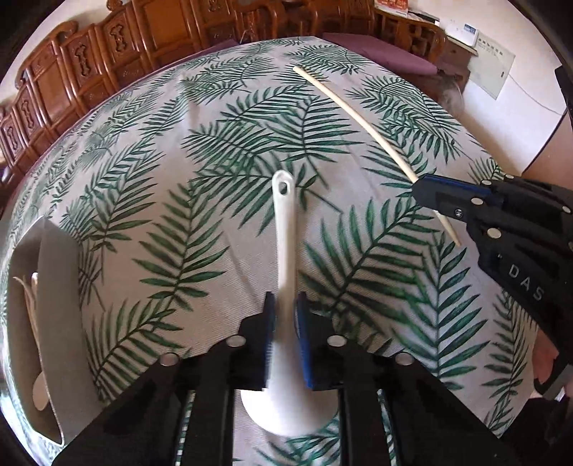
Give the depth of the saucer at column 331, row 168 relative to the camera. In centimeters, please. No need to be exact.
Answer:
Not in the image.
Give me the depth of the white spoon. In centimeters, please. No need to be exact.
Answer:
14 cm.
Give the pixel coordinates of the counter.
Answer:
column 215, row 179
